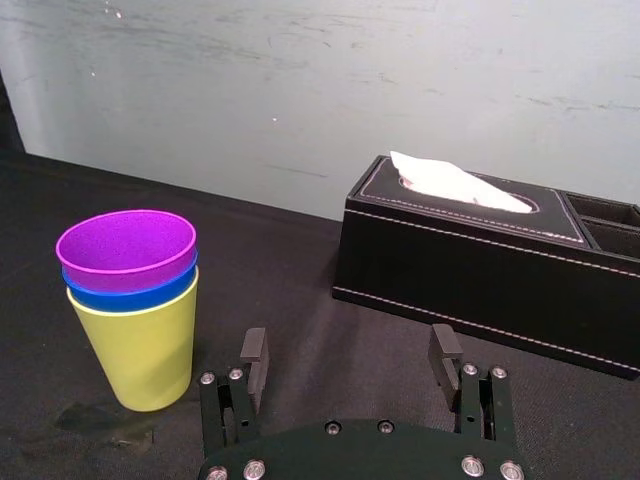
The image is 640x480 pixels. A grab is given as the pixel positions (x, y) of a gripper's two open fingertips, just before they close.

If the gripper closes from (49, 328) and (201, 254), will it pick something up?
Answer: Yes

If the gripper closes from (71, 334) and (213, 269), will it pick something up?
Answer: Yes

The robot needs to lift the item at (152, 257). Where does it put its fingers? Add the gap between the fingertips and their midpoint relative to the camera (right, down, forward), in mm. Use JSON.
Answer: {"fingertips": [[44, 302], [217, 272]], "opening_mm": 85, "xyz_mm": [-99, 21, 210]}

